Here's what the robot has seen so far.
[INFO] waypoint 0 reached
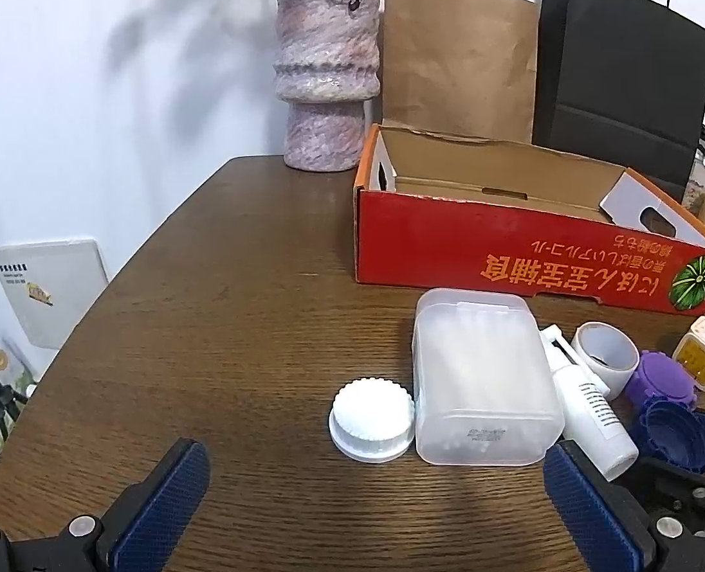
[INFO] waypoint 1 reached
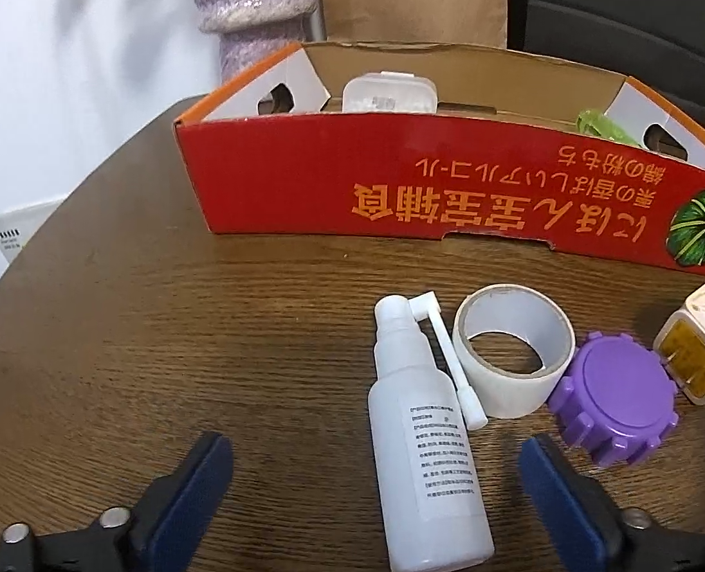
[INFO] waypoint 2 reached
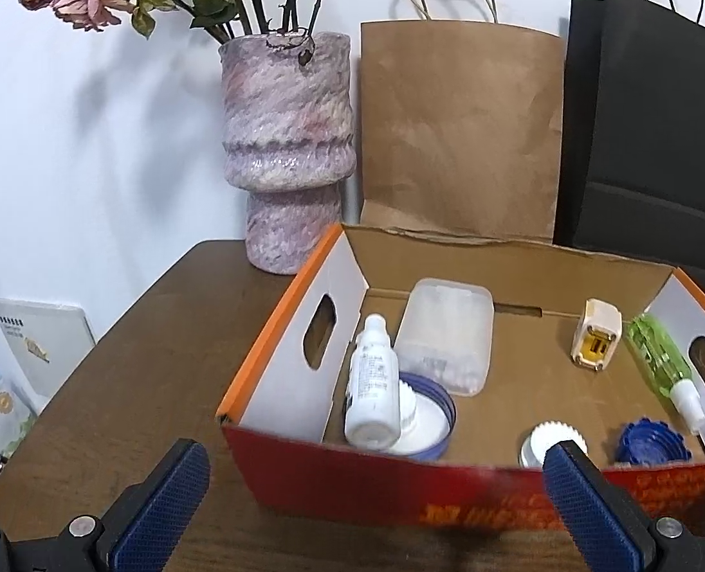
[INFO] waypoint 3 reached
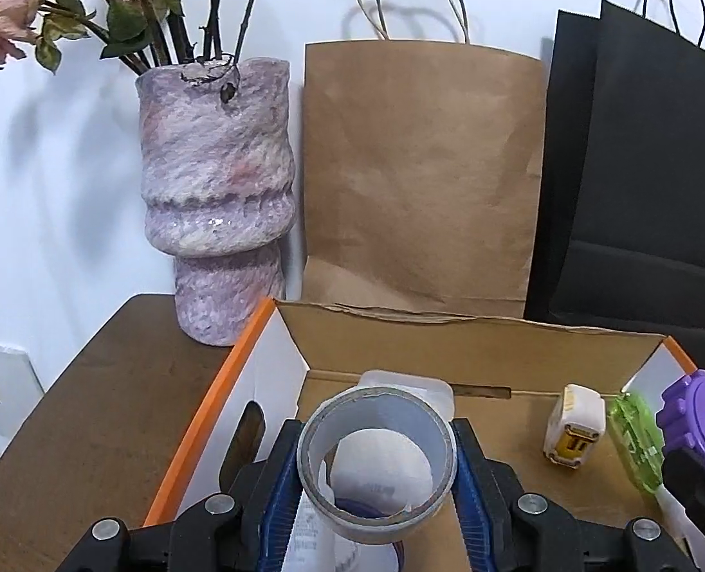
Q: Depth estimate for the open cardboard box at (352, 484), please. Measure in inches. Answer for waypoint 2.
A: 5.9 inches.
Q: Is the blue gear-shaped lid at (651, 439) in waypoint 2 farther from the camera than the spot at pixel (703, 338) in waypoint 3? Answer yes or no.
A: No.
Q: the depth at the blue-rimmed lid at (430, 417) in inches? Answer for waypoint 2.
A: 8.7 inches.
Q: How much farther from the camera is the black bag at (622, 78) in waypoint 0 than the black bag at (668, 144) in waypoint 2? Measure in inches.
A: 4.1 inches.
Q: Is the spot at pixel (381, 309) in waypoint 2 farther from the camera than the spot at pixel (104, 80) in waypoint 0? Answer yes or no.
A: No.
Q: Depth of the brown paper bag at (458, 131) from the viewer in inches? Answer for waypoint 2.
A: 13.7 inches.
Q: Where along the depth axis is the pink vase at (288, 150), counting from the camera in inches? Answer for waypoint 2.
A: 12.9 inches.
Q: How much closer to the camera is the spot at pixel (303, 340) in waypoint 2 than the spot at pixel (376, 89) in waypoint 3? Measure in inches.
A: 2.4 inches.
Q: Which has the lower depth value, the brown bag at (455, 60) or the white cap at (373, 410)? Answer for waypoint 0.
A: The white cap.
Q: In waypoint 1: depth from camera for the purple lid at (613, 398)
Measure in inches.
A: 4.3 inches.
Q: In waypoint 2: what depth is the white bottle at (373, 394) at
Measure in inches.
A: 7.6 inches.
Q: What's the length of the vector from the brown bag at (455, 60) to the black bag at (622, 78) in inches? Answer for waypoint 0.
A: 8.7 inches.
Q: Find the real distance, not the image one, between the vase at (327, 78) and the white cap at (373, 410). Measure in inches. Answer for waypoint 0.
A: 14.8 inches.
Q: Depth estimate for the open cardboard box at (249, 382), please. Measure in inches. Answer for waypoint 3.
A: 8.6 inches.
